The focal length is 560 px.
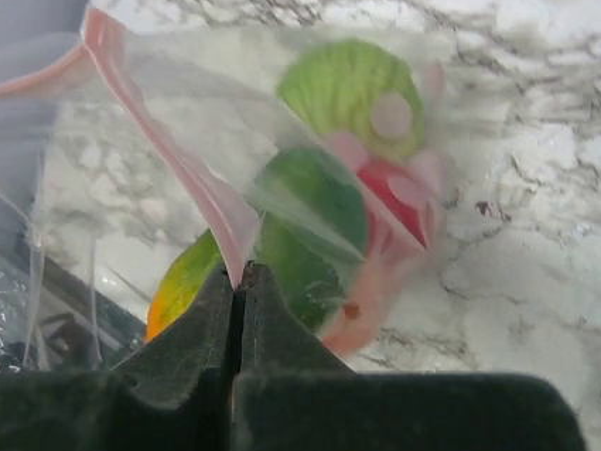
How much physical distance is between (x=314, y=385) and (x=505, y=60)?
394 mm

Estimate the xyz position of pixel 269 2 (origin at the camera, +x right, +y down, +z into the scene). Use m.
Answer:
(-0.029, -0.204, 0.496)

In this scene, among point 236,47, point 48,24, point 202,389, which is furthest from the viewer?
point 48,24

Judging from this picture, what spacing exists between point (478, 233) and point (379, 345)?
10.9cm

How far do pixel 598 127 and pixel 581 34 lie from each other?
6.3cm

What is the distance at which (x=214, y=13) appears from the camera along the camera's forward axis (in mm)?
531

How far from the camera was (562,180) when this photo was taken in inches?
14.13

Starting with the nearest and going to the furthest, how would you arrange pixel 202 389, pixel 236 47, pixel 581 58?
pixel 202 389 → pixel 581 58 → pixel 236 47

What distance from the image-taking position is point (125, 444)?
0.112 feet

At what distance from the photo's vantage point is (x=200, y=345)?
89 millimetres

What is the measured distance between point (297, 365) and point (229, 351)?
0.014 m

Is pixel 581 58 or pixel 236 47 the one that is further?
pixel 236 47

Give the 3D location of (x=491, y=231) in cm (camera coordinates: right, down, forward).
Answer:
(12.8, 0.4, 38.0)

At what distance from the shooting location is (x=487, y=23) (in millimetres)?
390

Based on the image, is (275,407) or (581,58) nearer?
(275,407)

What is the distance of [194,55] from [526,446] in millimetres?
537

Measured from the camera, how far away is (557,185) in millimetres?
360

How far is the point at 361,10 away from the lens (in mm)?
445

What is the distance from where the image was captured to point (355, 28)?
44.7cm

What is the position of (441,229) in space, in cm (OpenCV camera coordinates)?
(9.9, 0.3, 39.7)

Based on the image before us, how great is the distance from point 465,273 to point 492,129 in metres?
0.100

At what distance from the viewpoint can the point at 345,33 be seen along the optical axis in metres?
0.451
